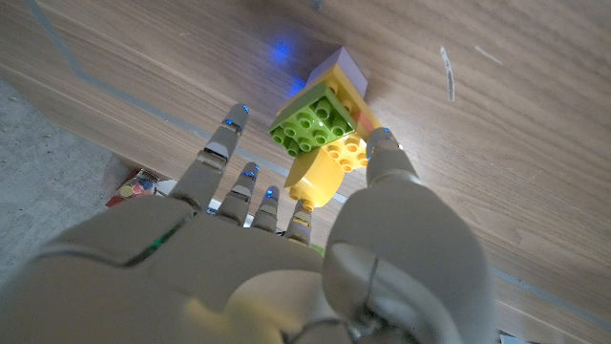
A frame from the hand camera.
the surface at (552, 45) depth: 11 centimeters
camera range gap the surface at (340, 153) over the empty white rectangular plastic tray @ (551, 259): Not in this picture
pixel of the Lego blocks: (325, 129)
